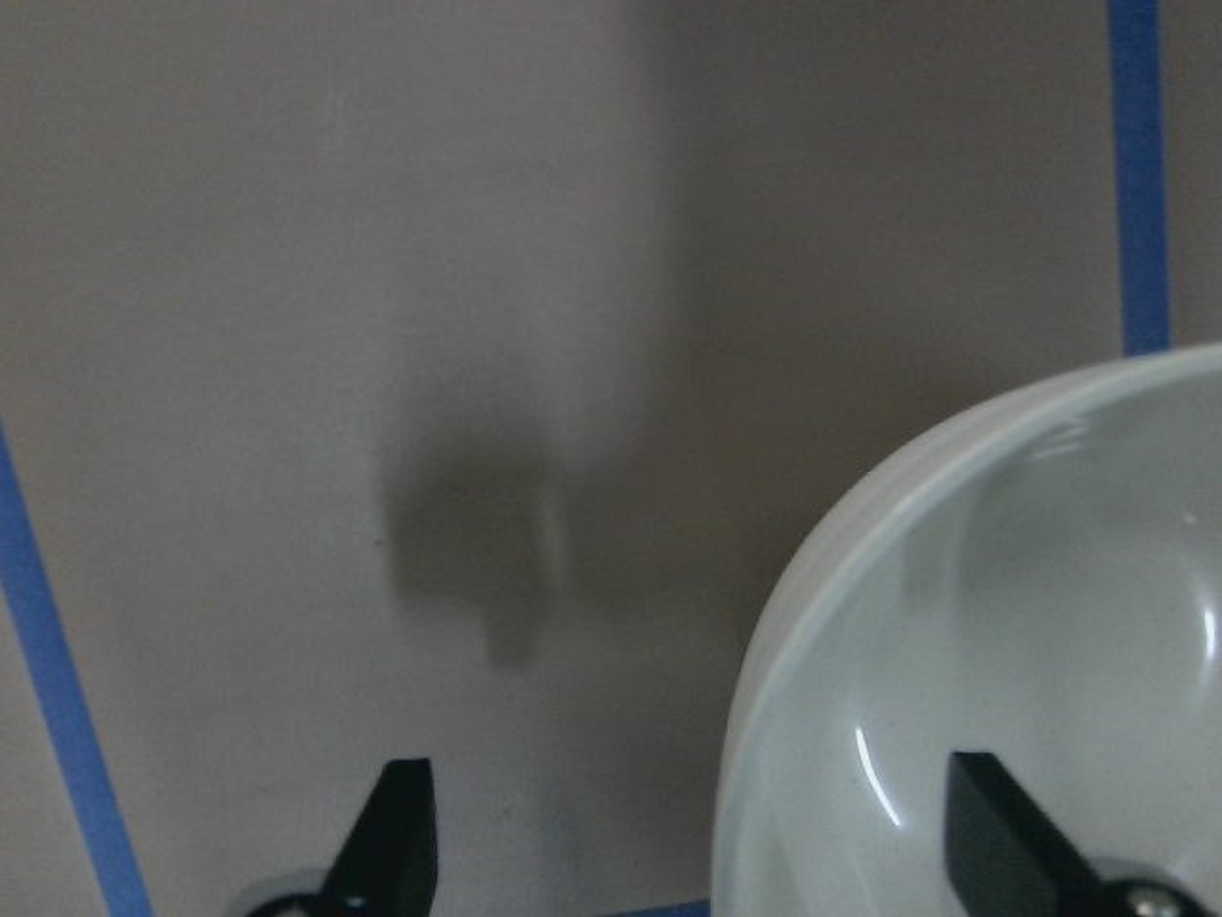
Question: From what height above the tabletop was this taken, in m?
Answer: Approximately 0.18m.

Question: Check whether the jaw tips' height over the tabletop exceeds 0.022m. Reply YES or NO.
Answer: YES.

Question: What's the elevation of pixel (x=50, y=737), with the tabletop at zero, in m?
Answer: Approximately 0.00m.

